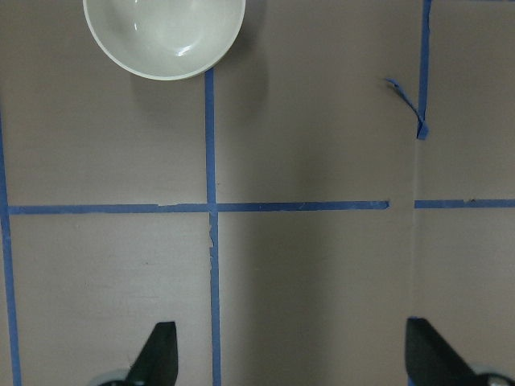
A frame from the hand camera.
Does the TCP fall short of the bowl @ (165,36) after 0.61 m along its heading? Reply YES or NO.
Answer: NO.
Should the hand be moved left or right to match up with the bowl @ (165,36)?
Answer: left
